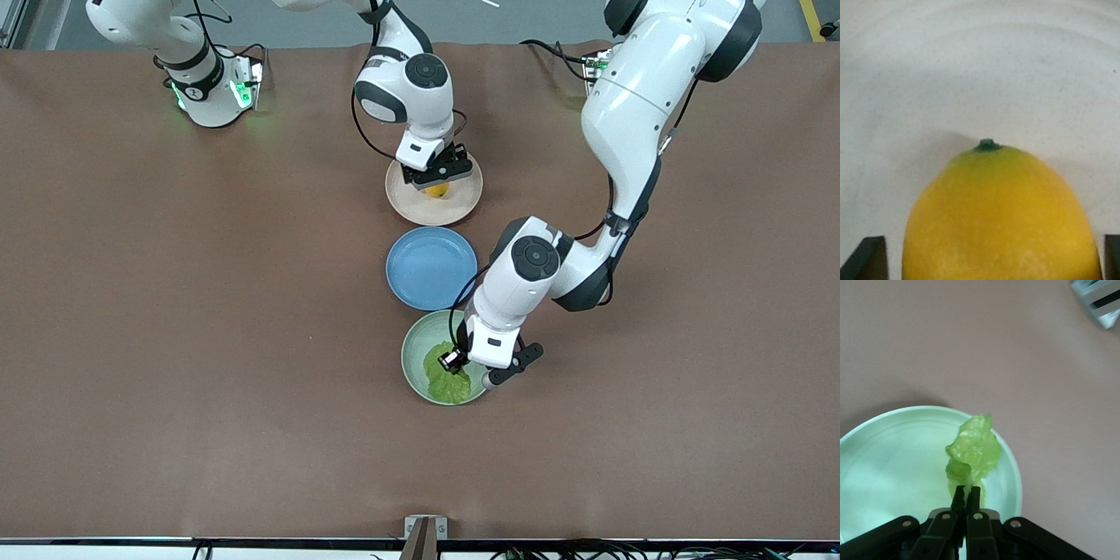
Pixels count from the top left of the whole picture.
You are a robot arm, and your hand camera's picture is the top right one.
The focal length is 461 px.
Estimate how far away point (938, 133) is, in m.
0.175
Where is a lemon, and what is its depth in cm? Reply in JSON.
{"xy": [1004, 266], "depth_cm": 11.9}
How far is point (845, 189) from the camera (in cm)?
17.8
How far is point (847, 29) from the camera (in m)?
0.159
